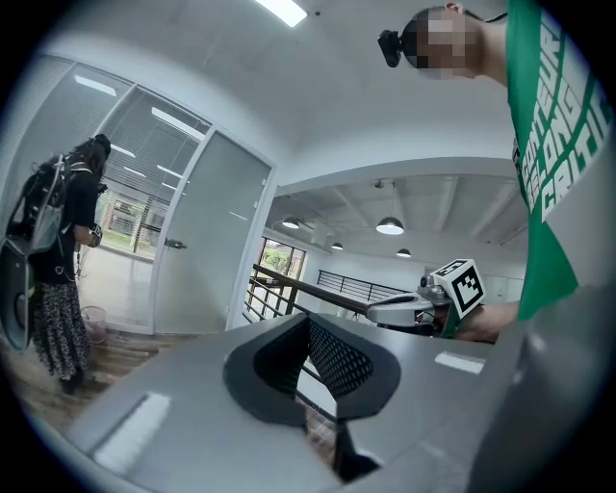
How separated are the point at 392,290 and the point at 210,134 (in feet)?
23.522

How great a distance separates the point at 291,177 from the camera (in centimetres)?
188.8

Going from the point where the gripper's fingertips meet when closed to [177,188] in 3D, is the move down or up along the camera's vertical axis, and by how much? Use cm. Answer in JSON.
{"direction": "up", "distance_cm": 58.0}

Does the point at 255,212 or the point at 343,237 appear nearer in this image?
the point at 255,212

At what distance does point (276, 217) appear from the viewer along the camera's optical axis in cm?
559.9

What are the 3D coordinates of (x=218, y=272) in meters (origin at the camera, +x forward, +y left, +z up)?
(1.520, 1.032, -0.349)

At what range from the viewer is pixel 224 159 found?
140.9 centimetres

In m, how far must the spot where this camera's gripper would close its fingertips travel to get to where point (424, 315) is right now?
0.187

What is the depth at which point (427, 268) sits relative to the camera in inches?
195.39

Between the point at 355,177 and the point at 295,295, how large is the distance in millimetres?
1365

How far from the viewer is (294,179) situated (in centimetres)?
182.8

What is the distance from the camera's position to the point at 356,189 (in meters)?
3.881

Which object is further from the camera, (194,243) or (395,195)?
(395,195)

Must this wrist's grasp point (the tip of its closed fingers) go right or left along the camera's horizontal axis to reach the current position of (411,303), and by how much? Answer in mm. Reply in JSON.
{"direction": "right", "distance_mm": 152}

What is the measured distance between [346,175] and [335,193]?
2971 millimetres

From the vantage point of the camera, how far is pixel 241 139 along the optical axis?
1458 millimetres

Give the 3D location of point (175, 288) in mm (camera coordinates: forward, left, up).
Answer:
(1160, 1365, -470)

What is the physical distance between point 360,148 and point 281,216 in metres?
4.650

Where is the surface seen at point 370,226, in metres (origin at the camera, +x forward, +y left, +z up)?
(5.789, -2.603, 0.680)

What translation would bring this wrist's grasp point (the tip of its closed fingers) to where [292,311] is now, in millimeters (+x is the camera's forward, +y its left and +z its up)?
(1324, 172, -666)

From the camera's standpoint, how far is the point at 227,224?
155.6 centimetres

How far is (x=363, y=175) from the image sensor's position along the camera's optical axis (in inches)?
52.95

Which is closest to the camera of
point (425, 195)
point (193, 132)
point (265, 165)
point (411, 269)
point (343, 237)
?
point (193, 132)

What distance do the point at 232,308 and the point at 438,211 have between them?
5.689 metres

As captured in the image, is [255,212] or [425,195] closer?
[255,212]

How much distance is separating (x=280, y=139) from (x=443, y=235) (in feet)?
22.212

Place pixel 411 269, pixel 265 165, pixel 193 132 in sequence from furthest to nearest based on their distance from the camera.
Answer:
pixel 411 269 → pixel 265 165 → pixel 193 132
